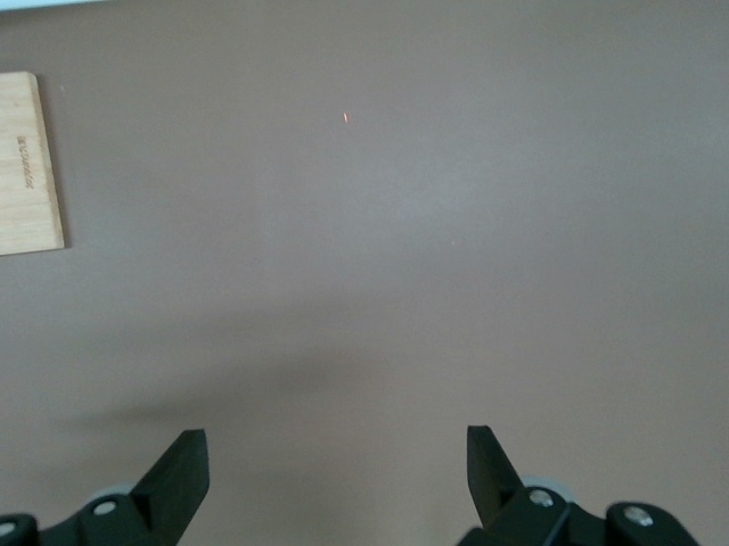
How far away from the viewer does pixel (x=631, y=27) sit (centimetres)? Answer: 60.8
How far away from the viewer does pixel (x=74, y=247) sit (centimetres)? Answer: 61.8
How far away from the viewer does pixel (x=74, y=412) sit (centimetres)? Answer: 63.3
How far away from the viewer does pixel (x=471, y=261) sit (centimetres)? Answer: 62.7
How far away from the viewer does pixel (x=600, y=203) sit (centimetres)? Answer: 62.4
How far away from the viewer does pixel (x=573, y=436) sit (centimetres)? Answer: 64.4
